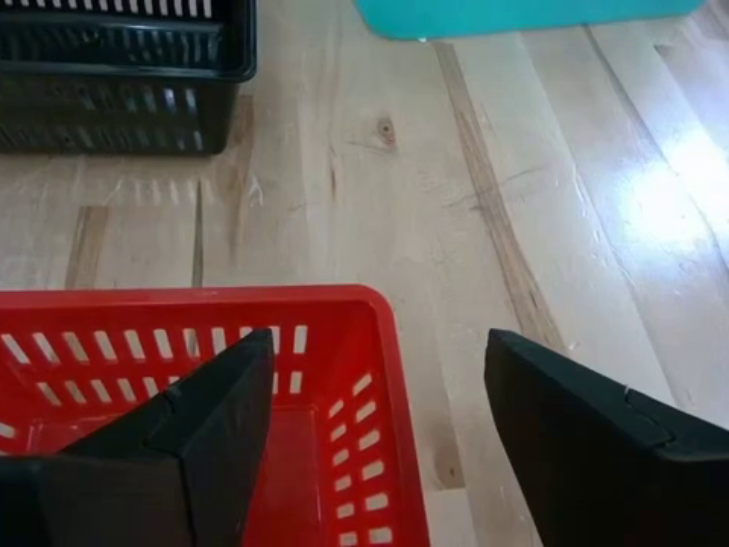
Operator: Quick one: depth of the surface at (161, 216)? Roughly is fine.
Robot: 7 in
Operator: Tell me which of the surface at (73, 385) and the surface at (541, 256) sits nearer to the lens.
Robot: The surface at (73, 385)
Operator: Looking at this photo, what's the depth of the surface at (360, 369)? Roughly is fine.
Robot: 5 in
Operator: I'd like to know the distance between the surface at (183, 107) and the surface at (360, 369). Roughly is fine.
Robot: 4 in
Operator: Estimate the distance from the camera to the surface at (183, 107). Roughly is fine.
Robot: 7 in
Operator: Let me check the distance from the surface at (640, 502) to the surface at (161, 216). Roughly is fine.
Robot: 7 in
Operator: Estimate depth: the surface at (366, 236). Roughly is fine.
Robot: 8 in
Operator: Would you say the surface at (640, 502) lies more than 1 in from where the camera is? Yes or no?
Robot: Yes
